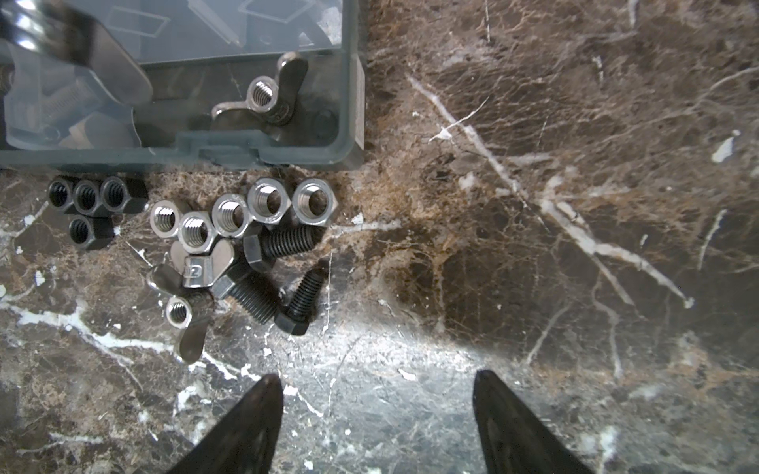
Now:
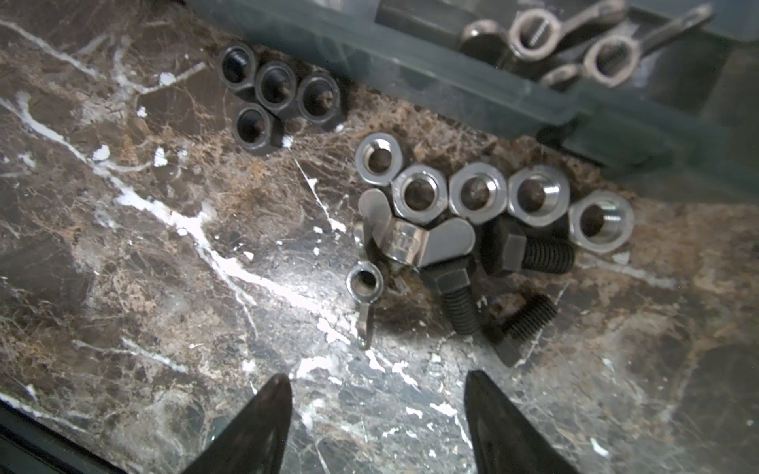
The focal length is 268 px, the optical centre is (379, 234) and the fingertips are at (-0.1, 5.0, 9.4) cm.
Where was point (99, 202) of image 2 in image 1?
[8, 329]
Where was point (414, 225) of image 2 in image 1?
[200, 256]
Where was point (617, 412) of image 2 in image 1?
[407, 339]
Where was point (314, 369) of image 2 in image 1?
[188, 398]
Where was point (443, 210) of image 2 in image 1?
[214, 237]
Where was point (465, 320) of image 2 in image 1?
[253, 312]
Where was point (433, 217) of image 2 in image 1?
[210, 245]
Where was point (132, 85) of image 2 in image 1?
[8, 234]
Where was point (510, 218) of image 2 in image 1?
[256, 224]
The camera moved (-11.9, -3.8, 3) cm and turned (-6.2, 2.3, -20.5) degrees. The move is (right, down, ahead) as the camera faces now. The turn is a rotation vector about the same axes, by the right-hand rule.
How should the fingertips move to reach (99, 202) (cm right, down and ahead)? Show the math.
In image 1: (8, 329)
Lens distortion: small
Corrected for the turn = (8, 329) rotated by (6.2, -2.3, 20.5) degrees = (-28, 159)
Parallax in x = -28 - 99 = -127 px
Pixels from centre = -28 - 379 = -407 px
Depth = (focal length * move right - pixels from centre * move ahead) / parallax = (268 * (-11.9) - (-407) * 3) / (-127) = (-3189.2 - (-1221)) / (-127) = -1968.2 / (-127) = 15.5 cm
Right of the camera = (x - centre x) * depth / focal length = (99 - 379) * 15.5 / 268 = -16.2 cm
Down from the camera = (y - centre y) * depth / focal length = (202 - 234) * 15.5 / 268 = -1.9 cm
Offset = (right, down, depth) - fingertips = (-16.2, -1.9, 15.5) - (-0.1, 5.0, 9.4) = (-16.1, -6.9, 6.1) cm
Between the fingers? no
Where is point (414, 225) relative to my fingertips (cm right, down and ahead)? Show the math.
In image 1: (200, 256)
Lens distortion: small
Corrected for the turn = (200, 256) rotated by (6.2, -2.3, 20.5) degrees = (191, 159)
Parallax in x = 191 - 414 = -223 px
Pixels from centre = 191 - 379 = -188 px
Depth = (focal length * move right - pixels from centre * move ahead) / parallax = (268 * (-11.9) - (-188) * 3) / (-223) = (-3189.2 - (-564)) / (-223) = -2625.2 / (-223) = 11.8 cm
Right of the camera = (x - centre x) * depth / focal length = (414 - 379) * 11.8 / 268 = 1.5 cm
Down from the camera = (y - centre y) * depth / focal length = (225 - 234) * 11.8 / 268 = -0.4 cm
Offset = (right, down, depth) - fingertips = (1.5, -0.4, 11.8) - (-0.1, 5.0, 9.4) = (1.6, -5.4, 2.4) cm
Between the fingers? no
